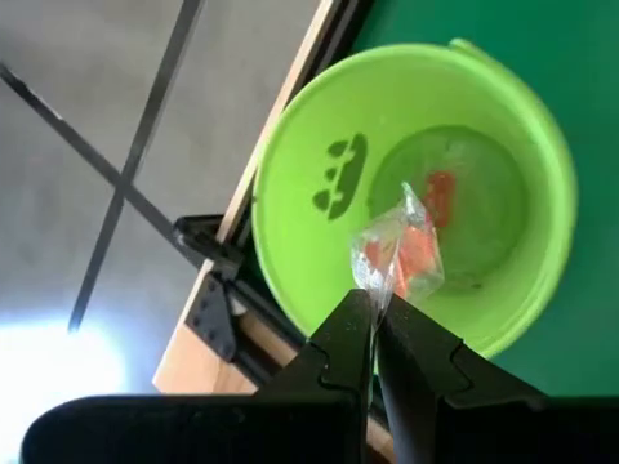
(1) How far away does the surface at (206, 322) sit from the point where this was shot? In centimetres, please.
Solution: About 37.9 cm from the camera.
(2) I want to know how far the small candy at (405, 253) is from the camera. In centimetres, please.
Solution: The small candy at (405, 253) sits about 11.0 cm away.
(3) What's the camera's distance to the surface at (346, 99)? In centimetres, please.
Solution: 21.7 cm, roughly.
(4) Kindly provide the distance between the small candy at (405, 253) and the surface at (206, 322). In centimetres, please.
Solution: ~30.3 cm
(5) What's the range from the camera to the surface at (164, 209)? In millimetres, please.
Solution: 1627 mm or so.
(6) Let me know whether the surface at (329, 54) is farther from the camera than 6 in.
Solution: Yes
